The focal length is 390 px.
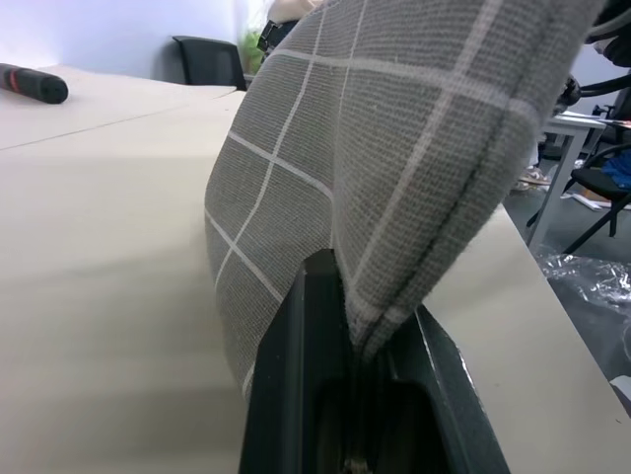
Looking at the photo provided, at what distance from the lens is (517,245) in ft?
0.87

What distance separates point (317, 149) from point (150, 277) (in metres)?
0.10

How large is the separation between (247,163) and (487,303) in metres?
0.14

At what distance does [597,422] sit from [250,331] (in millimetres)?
128

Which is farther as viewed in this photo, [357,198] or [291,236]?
[291,236]

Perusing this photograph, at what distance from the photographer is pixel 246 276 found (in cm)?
12.1

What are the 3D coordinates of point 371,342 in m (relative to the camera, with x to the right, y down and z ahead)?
(0.009, 0.016, 0.061)

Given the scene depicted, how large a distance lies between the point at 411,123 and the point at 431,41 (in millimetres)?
15

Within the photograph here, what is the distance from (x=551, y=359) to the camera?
0.16 metres

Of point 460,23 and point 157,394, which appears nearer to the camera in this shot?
point 460,23

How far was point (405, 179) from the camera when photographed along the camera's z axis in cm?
6.1

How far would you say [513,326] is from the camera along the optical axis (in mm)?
182

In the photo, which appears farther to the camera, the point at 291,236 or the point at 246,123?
the point at 246,123

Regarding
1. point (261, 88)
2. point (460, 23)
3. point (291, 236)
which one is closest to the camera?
point (460, 23)

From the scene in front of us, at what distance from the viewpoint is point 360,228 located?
66 millimetres

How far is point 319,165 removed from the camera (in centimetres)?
10.9

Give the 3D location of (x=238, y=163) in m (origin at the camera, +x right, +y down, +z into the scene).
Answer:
(-0.030, -0.030, 0.153)

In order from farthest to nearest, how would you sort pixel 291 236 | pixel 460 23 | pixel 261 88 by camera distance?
pixel 261 88 > pixel 291 236 > pixel 460 23

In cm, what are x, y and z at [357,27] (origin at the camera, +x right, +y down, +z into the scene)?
(1.1, -5.3, 9.7)

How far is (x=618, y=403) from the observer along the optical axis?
14.7 cm

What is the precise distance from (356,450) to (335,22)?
0.377 feet

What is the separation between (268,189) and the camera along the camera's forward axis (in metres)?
0.13

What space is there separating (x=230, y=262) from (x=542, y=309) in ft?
0.53
